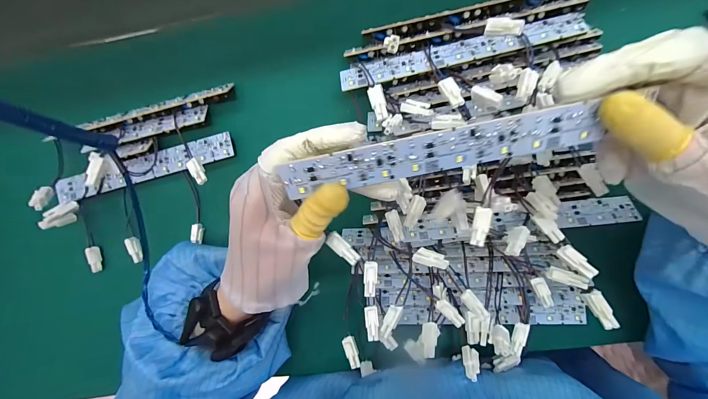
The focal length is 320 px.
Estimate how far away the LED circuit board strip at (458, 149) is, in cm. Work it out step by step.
Opposite edges: (282, 179), (597, 119)
True size ≈ 17.0 cm
Apparent size = √((597 − 282)² + (179 − 119)²) = 321 px
Distance from the camera = focal length × true size / apparent size = 320 × 17.0 / 321 = 16.9 cm
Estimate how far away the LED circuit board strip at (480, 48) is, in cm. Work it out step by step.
Opposite edges: (340, 81), (585, 21)
True size ≈ 20.7 cm
Apparent size = √((585 − 340)² + (81 − 21)²) = 252 px
Distance from the camera = focal length × true size / apparent size = 320 × 20.7 / 252 = 26.3 cm
